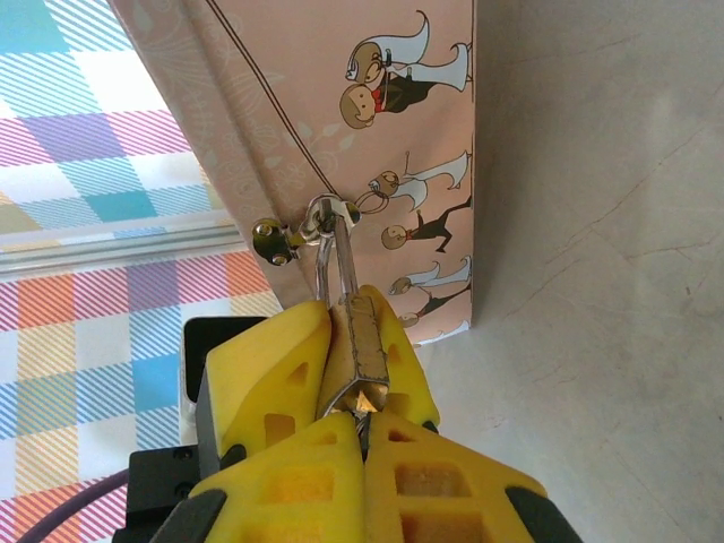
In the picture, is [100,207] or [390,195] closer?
[390,195]

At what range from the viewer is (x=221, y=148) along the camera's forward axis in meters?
0.12

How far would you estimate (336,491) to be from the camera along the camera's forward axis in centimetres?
6.3

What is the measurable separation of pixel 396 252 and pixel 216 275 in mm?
716

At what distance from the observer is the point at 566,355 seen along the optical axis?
173mm

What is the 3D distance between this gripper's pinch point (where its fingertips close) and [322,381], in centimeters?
1.7

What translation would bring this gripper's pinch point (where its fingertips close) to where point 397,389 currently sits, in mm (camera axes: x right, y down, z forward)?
(9, -6, 17)

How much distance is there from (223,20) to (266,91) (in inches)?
0.74

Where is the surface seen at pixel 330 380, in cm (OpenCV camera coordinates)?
(-0.6, 2.4, 10.0)

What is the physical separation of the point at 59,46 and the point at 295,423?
484mm

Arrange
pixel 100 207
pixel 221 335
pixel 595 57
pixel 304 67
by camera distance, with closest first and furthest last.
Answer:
pixel 304 67
pixel 595 57
pixel 221 335
pixel 100 207

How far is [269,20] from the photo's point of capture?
10.3 cm

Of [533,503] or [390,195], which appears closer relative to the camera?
[533,503]

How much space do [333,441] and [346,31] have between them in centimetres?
9.5

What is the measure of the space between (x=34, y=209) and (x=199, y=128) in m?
0.70

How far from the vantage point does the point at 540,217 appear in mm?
176

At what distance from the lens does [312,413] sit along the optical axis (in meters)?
0.10

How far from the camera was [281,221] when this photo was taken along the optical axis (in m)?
0.14

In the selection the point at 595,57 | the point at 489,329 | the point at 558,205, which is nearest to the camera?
the point at 595,57

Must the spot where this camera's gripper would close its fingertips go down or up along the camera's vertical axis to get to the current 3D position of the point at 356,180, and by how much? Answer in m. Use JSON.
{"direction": "up", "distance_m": 0.065}

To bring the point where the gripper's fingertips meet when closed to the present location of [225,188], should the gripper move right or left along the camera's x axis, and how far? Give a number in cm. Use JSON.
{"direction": "left", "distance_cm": 3.9}

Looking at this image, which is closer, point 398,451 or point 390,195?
point 398,451

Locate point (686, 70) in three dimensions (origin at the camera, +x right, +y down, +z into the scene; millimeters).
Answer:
(84, -51, 112)

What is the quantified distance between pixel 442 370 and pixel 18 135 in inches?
21.52

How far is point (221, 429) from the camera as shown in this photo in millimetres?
98

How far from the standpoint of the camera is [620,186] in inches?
5.37

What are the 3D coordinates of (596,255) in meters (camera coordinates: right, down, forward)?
(0.082, -0.006, 0.150)
